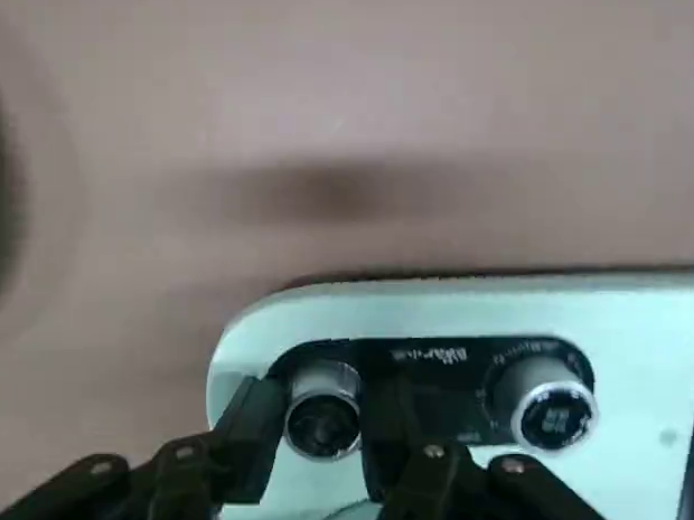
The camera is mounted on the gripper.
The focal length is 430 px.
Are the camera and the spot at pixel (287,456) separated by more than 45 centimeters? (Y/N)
N
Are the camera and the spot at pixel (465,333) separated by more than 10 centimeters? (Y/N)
Y
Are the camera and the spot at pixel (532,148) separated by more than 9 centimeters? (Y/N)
Y
